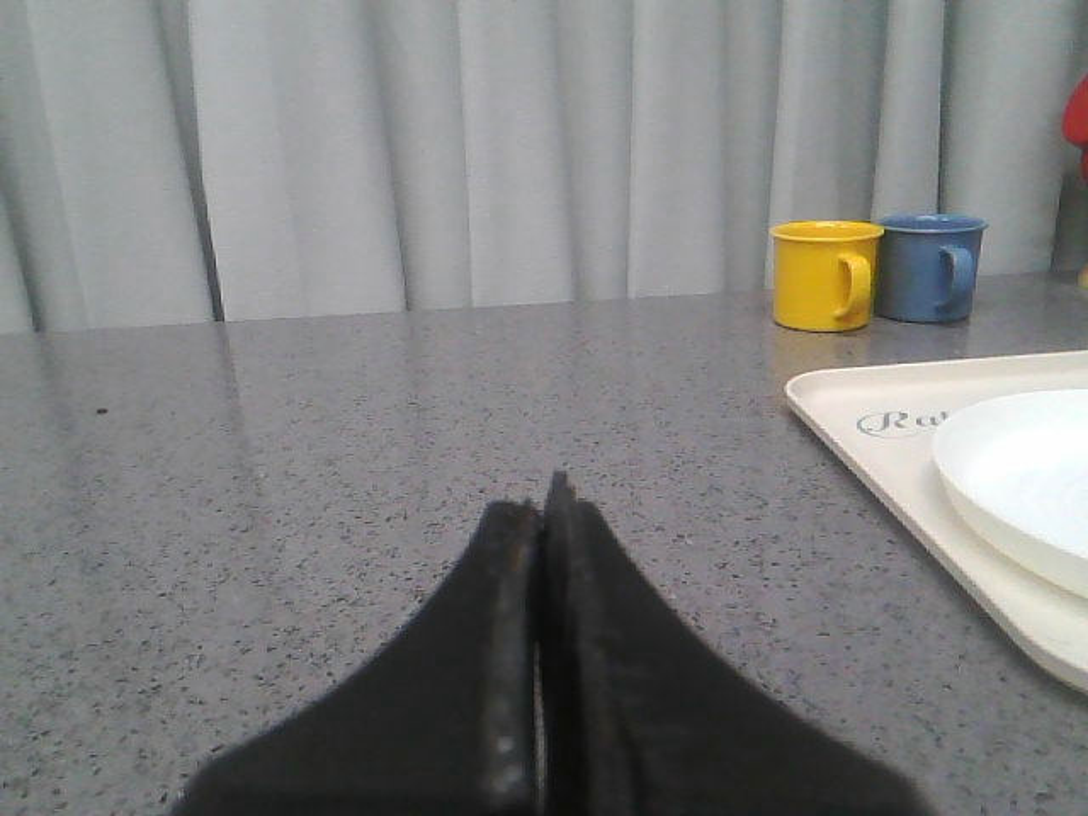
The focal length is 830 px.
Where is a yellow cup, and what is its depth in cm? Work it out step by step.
Location: (825, 259)
Edges: (774, 276), (872, 276)
Span in pixels = 872 - 774 = 98 px
True span ≈ 7.2 cm
Distance = focal length * true span / span in pixels = 830 * 7.2 / 98 = 61.0 cm
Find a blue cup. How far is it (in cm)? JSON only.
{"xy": [927, 259], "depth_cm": 58.4}
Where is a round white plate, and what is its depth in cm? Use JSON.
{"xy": [1010, 454], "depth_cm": 36.6}
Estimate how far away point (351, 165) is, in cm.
66.9
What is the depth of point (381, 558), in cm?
32.8
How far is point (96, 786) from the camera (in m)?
0.224
